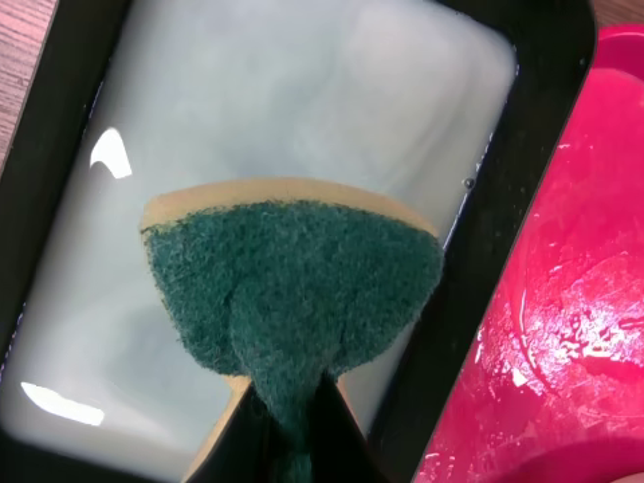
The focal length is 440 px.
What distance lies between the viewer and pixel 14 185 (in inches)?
5.84

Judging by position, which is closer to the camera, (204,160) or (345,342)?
(345,342)

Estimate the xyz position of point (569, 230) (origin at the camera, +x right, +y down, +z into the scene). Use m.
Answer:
(0.121, -0.006, 0.221)

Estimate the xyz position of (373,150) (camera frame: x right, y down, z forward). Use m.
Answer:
(0.023, -0.041, 0.202)

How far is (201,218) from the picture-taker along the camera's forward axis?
0.074 metres

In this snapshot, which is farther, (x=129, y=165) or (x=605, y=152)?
(x=605, y=152)

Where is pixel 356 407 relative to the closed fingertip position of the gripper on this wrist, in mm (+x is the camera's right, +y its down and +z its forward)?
(23, 47, 118)

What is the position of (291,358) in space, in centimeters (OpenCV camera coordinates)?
(-0.6, 2.1, 7.9)

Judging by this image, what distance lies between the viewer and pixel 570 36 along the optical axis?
0.177 m

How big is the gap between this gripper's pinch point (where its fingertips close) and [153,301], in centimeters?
12.1

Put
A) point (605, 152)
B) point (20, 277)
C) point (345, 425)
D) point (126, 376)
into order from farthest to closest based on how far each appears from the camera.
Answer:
point (605, 152)
point (126, 376)
point (20, 277)
point (345, 425)

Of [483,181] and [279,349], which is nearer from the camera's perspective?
[279,349]

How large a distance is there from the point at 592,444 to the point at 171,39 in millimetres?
289

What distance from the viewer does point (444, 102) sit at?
0.670 ft

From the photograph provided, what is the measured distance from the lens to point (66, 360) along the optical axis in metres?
0.190

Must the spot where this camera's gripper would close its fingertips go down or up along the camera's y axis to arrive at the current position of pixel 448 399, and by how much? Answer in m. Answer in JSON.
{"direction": "down", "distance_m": 0.030}

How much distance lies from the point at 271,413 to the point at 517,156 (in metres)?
0.159

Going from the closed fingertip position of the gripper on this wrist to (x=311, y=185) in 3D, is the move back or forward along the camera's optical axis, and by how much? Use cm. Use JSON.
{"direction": "forward", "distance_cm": 10.2}

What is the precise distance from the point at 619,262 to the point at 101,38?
10.28 inches

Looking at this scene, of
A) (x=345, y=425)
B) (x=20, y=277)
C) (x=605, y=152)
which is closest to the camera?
(x=345, y=425)

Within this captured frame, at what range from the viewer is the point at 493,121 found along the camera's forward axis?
208 millimetres

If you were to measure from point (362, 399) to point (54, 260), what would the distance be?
0.156m

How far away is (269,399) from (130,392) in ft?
0.488

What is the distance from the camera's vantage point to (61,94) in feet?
0.509

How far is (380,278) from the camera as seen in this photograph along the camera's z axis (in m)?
0.085

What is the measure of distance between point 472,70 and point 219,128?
0.391ft

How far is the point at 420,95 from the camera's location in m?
0.202
